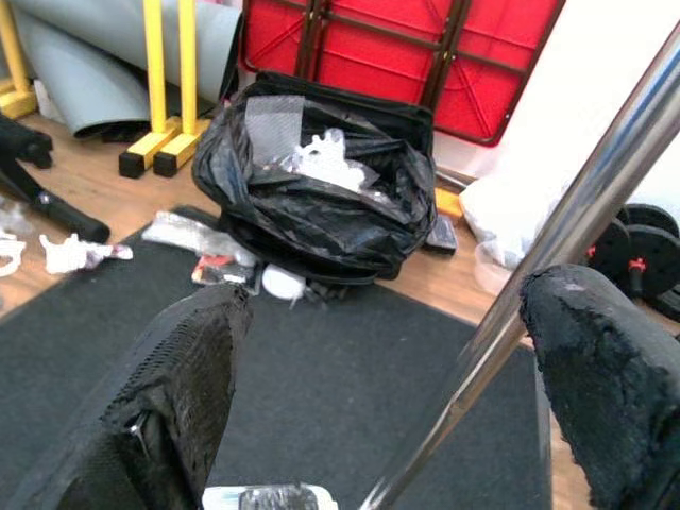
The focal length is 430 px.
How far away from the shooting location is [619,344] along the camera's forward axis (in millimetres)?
68

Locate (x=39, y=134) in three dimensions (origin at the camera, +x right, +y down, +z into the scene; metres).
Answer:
(-0.530, -0.203, 0.761)

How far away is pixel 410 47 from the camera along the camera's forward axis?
1.17 m

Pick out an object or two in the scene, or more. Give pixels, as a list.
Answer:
- pole [532,266]

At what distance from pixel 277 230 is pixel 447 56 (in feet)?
2.30

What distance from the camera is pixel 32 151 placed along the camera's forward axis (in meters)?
0.75

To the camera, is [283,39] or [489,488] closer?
[489,488]

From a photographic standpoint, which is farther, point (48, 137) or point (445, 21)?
point (445, 21)

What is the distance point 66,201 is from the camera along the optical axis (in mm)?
980

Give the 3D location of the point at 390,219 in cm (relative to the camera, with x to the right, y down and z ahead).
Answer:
(9.6, -5.7, 81.8)

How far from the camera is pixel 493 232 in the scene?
1.15 m

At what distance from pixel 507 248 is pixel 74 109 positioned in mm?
1169

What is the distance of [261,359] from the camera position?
29.60 inches

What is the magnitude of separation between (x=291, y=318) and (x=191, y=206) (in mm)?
424

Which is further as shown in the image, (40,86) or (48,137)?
(40,86)

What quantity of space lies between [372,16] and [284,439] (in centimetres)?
106.2

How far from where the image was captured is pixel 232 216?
86.0 cm

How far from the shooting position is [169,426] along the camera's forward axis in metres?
0.06
